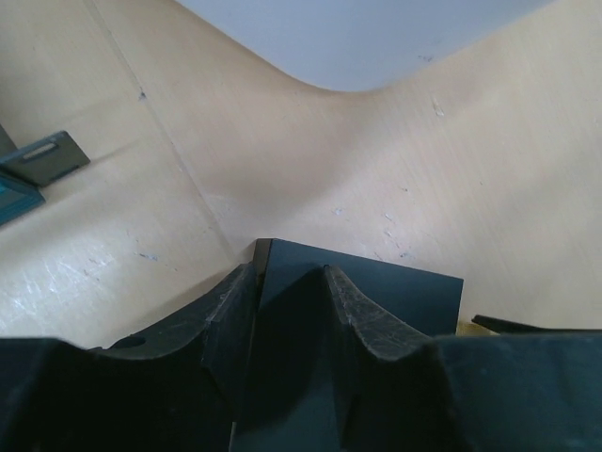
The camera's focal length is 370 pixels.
depth of point (293, 374): 0.148 m
point (293, 374) to point (204, 308) straight line: 0.067 m
point (409, 89) vs point (50, 227) closest: point (50, 227)
viewer distance to point (204, 308): 0.097 m
point (409, 89) to point (504, 159) straight line: 0.076 m
